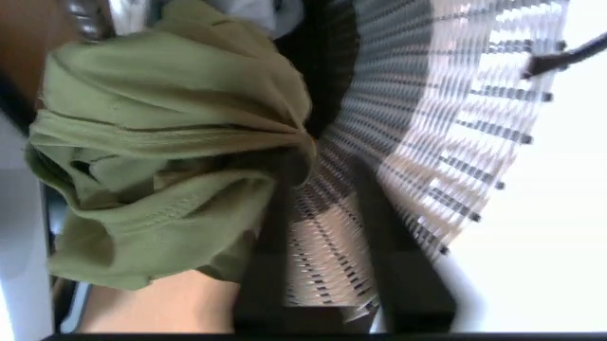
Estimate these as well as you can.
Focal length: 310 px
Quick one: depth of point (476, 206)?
11.5 inches
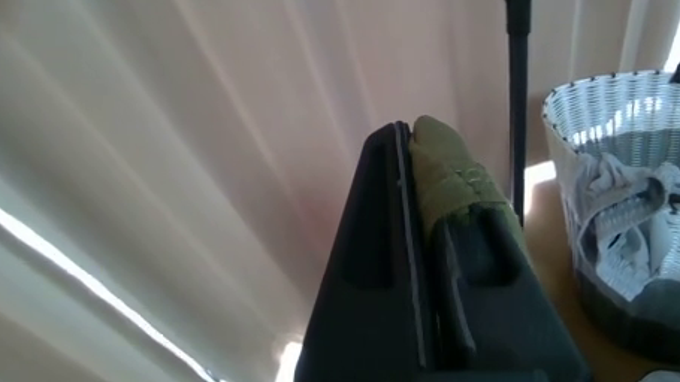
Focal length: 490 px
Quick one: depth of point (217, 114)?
25.6 inches
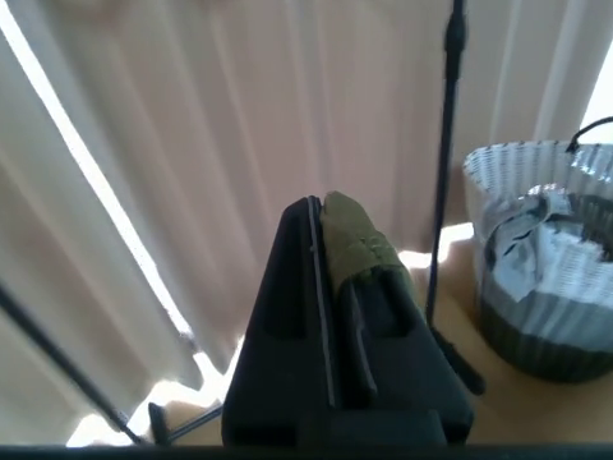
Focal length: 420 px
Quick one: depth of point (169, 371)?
41.6 inches
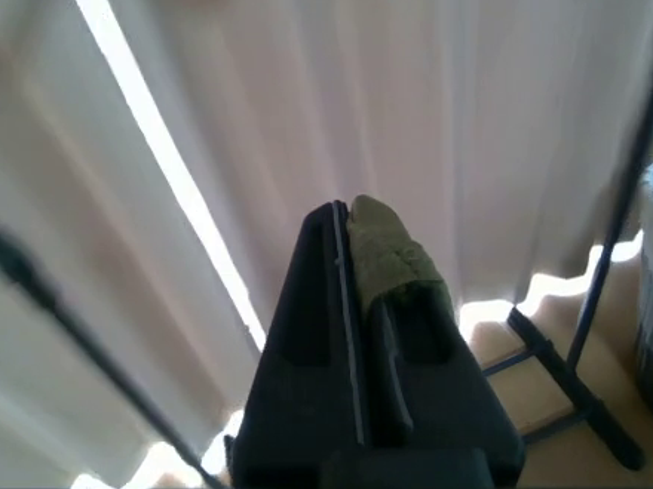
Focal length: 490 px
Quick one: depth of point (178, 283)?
30.6 inches
